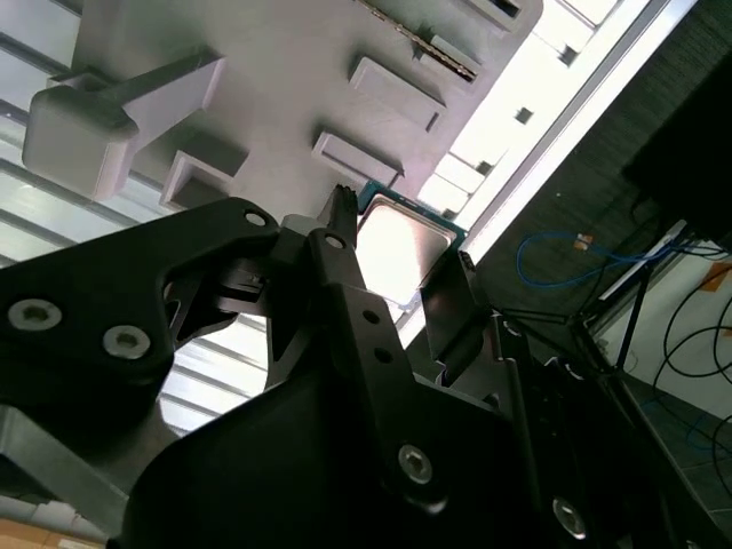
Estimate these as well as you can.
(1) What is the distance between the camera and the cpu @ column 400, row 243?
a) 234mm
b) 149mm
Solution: b)
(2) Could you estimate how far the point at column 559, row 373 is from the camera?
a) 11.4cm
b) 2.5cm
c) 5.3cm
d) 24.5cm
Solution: a)
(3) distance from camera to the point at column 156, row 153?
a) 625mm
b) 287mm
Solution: b)
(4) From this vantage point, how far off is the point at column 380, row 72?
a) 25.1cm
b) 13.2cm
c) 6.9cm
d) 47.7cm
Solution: a)
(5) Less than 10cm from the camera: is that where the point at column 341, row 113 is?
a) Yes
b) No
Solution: b)
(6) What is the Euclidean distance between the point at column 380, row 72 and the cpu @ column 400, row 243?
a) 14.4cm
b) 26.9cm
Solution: a)
